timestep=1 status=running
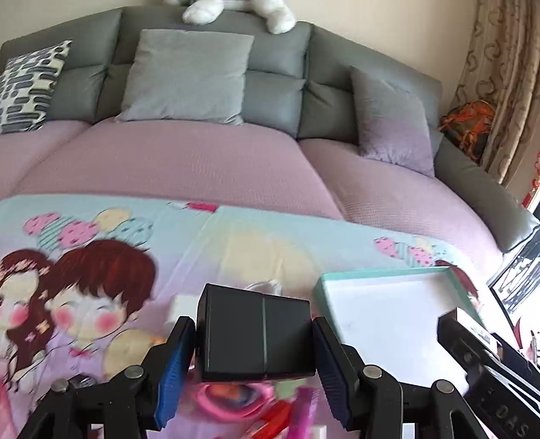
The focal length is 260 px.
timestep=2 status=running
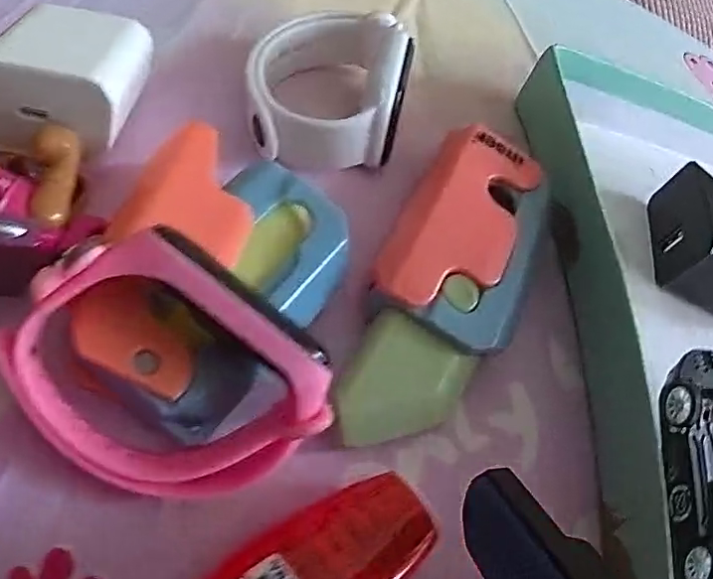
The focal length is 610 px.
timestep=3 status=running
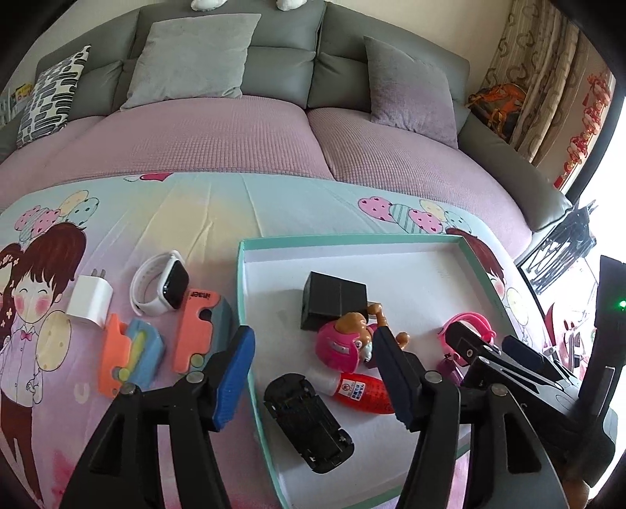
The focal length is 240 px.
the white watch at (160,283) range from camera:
163 millimetres
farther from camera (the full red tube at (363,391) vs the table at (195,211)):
The table
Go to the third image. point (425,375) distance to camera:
76 millimetres
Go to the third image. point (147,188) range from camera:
262 millimetres
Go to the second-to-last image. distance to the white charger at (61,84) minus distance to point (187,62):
-54 millimetres
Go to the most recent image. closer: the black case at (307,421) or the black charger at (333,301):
The black case
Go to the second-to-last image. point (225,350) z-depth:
126 millimetres
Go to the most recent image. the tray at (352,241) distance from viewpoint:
244 millimetres
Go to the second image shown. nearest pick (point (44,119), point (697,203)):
Point (44,119)
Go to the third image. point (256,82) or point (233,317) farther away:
Point (256,82)
